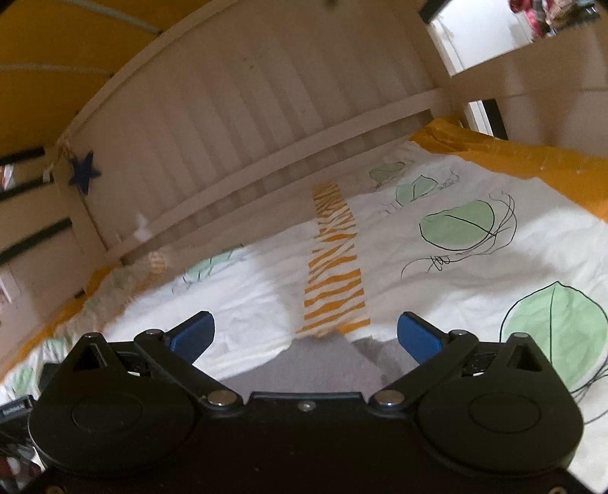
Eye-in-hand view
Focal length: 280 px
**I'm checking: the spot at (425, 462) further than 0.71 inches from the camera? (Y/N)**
Y

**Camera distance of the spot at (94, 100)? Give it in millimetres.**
Depth: 957 millimetres.

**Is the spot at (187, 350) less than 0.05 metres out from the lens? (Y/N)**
N

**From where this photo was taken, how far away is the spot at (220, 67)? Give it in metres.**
Approximately 0.959 metres.

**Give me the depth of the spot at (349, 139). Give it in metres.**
The depth is 1.020 metres.

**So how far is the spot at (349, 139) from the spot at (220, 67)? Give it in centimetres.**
Around 62.7 centimetres, point to point.

